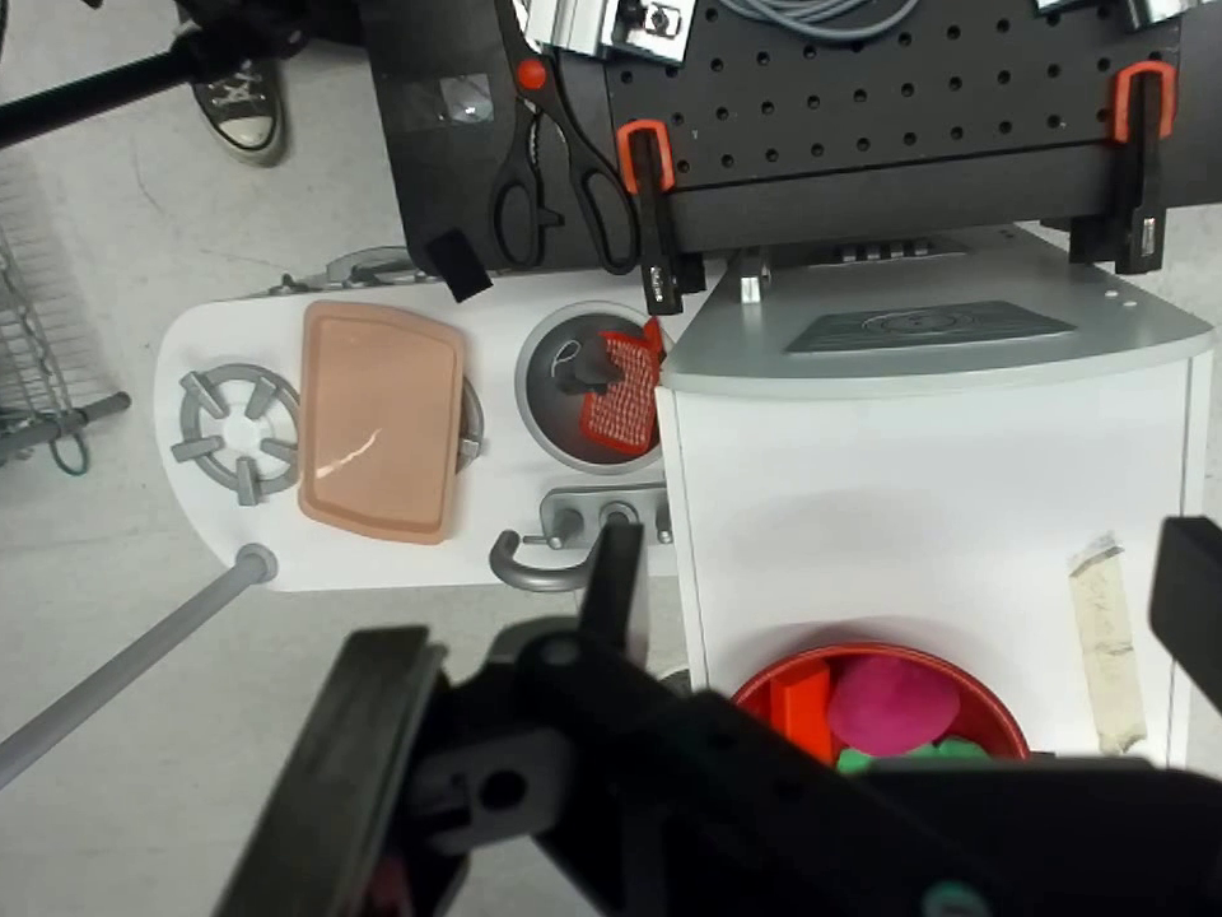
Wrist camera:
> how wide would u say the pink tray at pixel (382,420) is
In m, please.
Maybe 0.156 meters.
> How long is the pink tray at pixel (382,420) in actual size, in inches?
close to 8.9 inches
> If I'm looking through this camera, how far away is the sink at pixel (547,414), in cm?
Close to 88.3 centimeters.
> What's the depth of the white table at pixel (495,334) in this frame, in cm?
The camera is 85.1 centimeters from the white table at pixel (495,334).
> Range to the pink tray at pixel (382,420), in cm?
About 86.3 centimeters.
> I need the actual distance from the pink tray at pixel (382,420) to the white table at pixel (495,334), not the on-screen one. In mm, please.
It comes to 134 millimeters.
